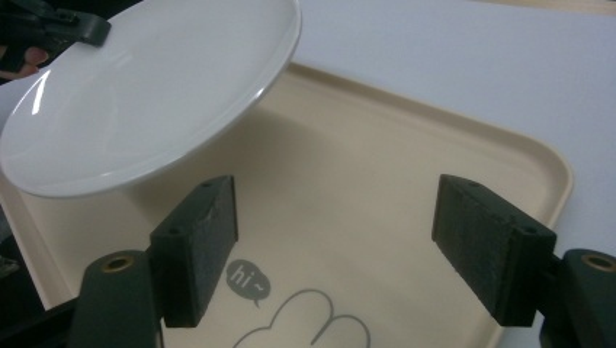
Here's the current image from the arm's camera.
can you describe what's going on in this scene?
a glossy white plate is tilted over a beige tray, held at its edge by a black gripper at the upper left. the tray sits on a pale surface and has a line drawing and a speech bubble saying "hi~" printed on it. two dark gripper jaws stick in from the lower left and right.
Give the depth of the tray at pixel (406, 145) relative to the camera. [inches]
9.4 in
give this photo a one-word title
tableware
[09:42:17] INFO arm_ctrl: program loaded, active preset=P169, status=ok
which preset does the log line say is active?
the active preset is P169.
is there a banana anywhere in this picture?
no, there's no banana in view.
